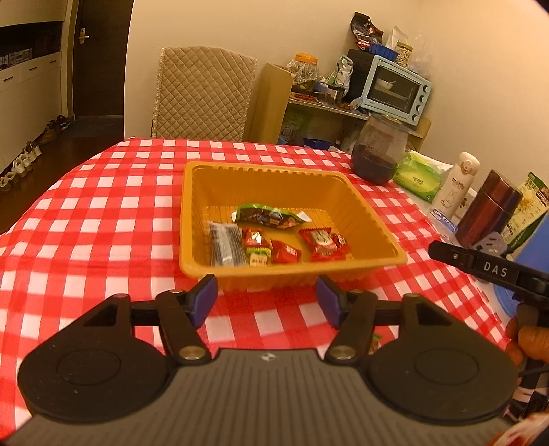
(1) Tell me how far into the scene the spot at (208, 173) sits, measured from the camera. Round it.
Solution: ~0.38 m
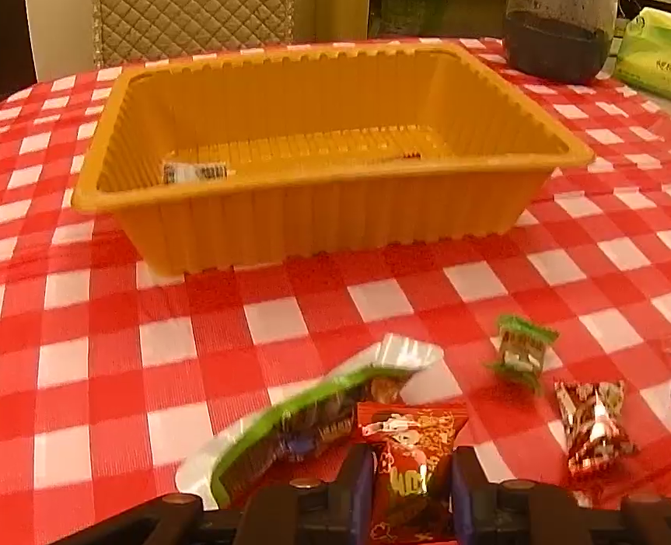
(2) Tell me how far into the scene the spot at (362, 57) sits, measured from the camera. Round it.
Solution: ~0.44 m
